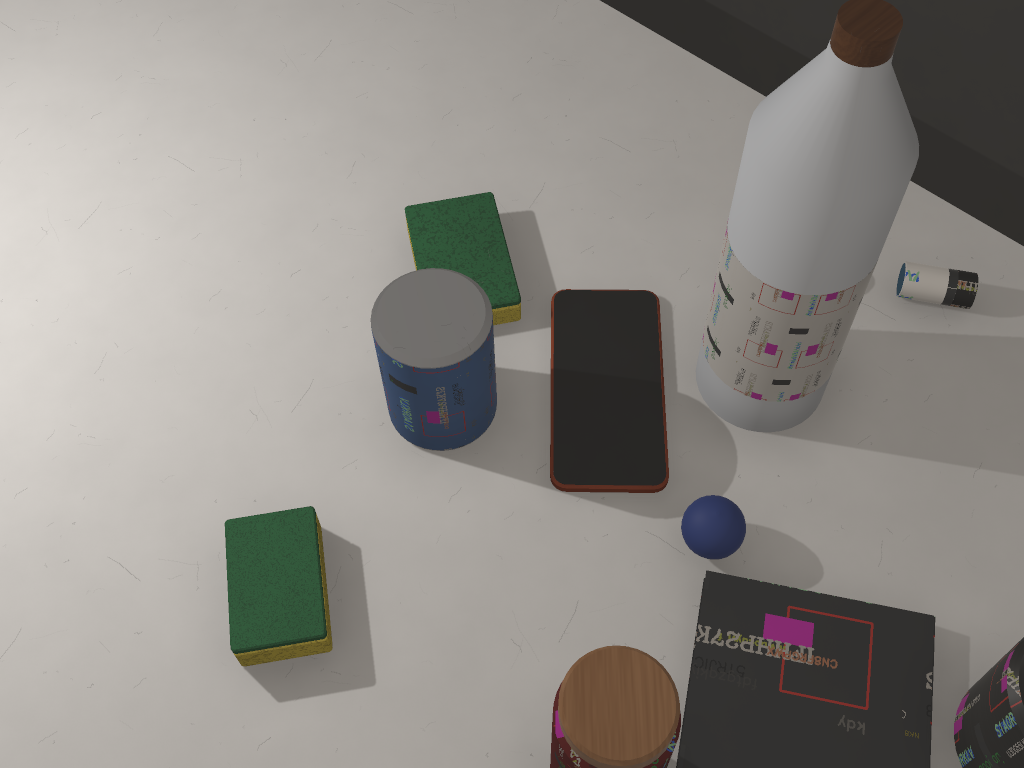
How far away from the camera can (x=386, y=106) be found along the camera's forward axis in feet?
3.103

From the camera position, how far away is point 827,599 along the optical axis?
2.303 ft

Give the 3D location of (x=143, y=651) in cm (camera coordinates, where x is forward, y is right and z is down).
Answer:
(70.5, -22.4, 16.3)

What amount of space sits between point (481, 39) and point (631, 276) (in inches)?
10.93

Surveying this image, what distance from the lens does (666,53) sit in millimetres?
973

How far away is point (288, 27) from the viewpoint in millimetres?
998

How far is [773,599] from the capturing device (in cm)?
70.2

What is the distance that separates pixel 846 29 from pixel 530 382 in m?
0.344

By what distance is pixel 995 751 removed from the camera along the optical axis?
0.611m

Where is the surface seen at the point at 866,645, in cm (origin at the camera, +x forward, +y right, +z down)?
(68.6, 21.0, 15.5)

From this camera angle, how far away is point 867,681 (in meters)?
0.675

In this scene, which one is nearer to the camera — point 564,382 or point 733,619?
point 733,619

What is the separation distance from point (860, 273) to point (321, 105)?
0.492 metres

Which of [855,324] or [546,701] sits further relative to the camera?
[855,324]

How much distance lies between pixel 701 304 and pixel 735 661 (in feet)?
0.881

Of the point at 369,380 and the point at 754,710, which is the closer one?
the point at 754,710

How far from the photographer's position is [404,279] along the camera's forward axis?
0.714 m
